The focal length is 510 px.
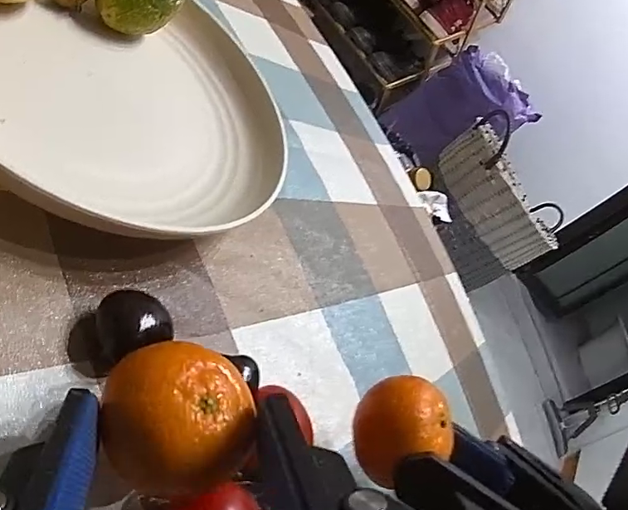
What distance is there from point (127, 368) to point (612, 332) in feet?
10.745

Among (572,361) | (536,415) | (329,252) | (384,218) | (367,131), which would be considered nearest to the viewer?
(329,252)

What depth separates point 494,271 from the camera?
1240mm

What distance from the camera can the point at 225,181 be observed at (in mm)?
233

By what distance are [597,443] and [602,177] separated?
1.215 meters

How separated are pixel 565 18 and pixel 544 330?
147.8 cm

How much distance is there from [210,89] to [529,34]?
162.5cm

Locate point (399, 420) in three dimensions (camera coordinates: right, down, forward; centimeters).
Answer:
(3.1, 5.4, 16.3)

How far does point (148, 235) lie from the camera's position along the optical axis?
159mm

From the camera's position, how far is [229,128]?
260 millimetres

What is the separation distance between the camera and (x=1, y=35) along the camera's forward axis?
0.174 meters

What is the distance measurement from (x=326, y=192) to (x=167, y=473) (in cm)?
23.5

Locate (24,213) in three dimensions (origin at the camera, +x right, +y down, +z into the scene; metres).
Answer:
(-0.096, -0.015, 0.150)

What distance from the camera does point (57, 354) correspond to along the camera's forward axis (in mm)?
137

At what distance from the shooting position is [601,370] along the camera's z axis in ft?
9.030

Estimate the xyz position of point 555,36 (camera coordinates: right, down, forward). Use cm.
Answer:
(85.7, -71.0, 146.8)

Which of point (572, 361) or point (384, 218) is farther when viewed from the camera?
point (572, 361)

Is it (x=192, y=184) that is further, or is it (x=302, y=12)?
(x=302, y=12)

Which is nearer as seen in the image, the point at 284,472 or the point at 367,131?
the point at 284,472

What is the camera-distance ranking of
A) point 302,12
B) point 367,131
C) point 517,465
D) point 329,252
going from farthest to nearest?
point 302,12
point 367,131
point 329,252
point 517,465

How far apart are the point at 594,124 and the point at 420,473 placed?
166.0 centimetres

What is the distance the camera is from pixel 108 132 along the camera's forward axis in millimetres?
196

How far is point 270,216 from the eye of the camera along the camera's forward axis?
0.851 ft
